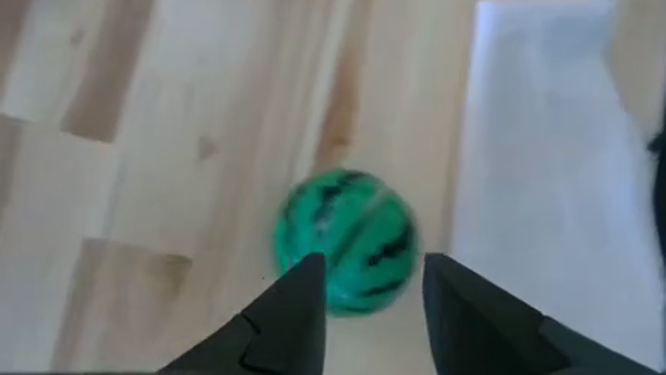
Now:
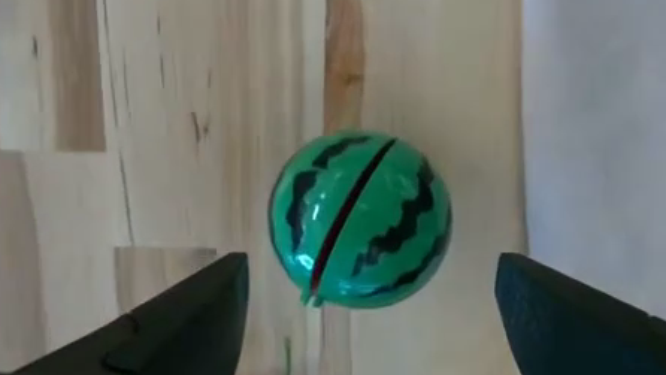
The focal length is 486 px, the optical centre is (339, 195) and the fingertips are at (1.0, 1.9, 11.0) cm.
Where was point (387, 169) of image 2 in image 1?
[390, 197]
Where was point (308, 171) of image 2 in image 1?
[332, 185]
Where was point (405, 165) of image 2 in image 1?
[399, 199]
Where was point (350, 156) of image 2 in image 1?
[364, 182]
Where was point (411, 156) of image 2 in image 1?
[399, 195]
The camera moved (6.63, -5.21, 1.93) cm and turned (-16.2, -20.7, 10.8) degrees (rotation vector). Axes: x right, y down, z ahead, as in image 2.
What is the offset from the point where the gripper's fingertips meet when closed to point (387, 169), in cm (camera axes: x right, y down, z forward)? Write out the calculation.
Same point in image 1: (390, 197)
Lens distortion: small
With the camera's turn undone = (390, 197) rotated by (16.2, 20.7, -10.8) degrees = (576, 17)
Disparity in x = 576 − 387 = 189 px
Pixels from centre = 576 − 339 = 237 px
Depth = (focal length × move right − pixels from centre × move ahead) / disparity = (486 × 6.63 − 237 × 1.93) / 189 = (3222.18 − 457.41) / 189 = 2764.77 / 189 = 14.6 cm
Right of the camera = (x − centre x) × depth / focal length = (387 − 339) × 14.6 / 486 = 1.4 cm
Down from the camera = (y − centre y) × depth / focal length = (169 − 195) × 14.6 / 486 = -0.8 cm
Offset = (right, down, depth) − fingertips = (1.4, -0.8, 14.6) − (1.0, 1.9, 11.0) = (0.4, -2.7, 3.6) cm
Between the fingers? no
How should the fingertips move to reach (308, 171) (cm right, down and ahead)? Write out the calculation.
Same point in image 1: (332, 185)
Lens distortion: small
With the camera's turn undone = (332, 185) rotated by (16.2, 20.7, -10.8) degrees = (503, 21)
Disparity in x = 503 − 308 = 195 px
Pixels from centre = 503 − 339 = 164 px
Depth = (focal length × move right − pixels from centre × move ahead) / disparity = (486 × 6.63 − 164 × 1.93) / 195 = (3222.18 − 316.52) / 195 = 2905.66 / 195 = 14.9 cm
Right of the camera = (x − centre x) × depth / focal length = (308 − 339) × 14.9 / 486 = -1.0 cm
Down from the camera = (y − centre y) × depth / focal length = (171 − 195) × 14.9 / 486 = -0.7 cm
Offset = (right, down, depth) − fingertips = (-1.0, -0.7, 14.9) − (1.0, 1.9, 11.0) = (-2.0, -2.6, 3.9) cm
Between the fingers? no
